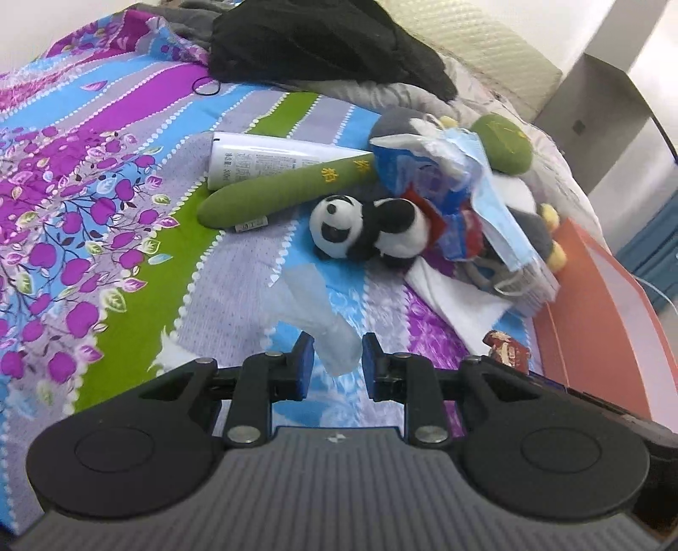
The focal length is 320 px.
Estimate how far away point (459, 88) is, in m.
0.874
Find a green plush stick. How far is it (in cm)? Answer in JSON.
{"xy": [243, 201], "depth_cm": 26.4}
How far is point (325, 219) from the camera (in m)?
0.264
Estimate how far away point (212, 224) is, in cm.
25.8
